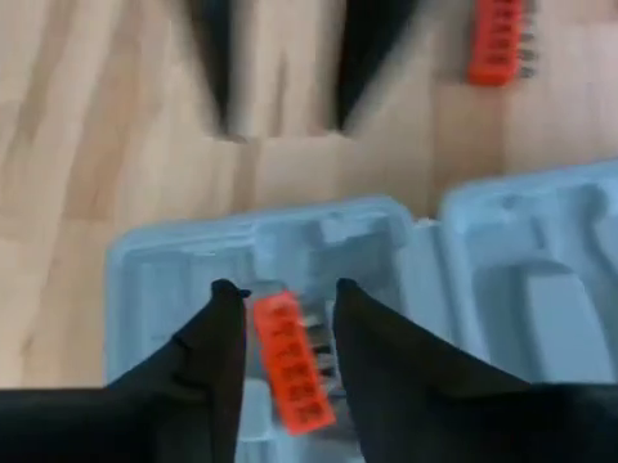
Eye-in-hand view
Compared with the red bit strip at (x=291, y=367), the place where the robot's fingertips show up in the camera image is higher.
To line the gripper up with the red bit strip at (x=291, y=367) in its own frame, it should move 0.3 cm to the right and 4.3 cm down.
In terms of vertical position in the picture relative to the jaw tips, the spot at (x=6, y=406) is further down.
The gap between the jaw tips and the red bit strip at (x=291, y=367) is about 5.2 cm.
